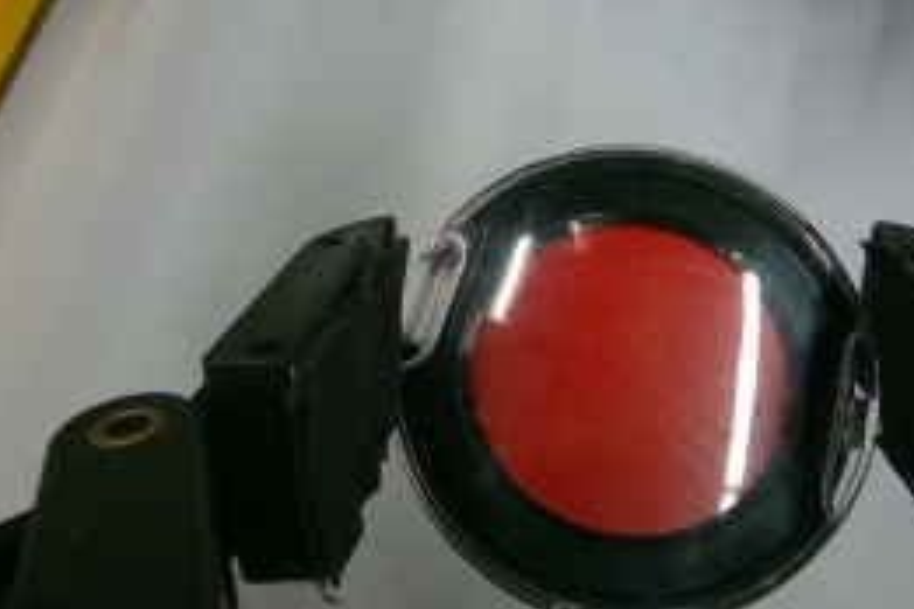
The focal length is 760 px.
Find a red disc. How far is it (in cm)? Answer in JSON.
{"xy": [628, 372], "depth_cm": 8.4}
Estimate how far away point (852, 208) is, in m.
0.232
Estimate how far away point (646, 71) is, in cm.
24.7
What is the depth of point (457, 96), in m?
0.241
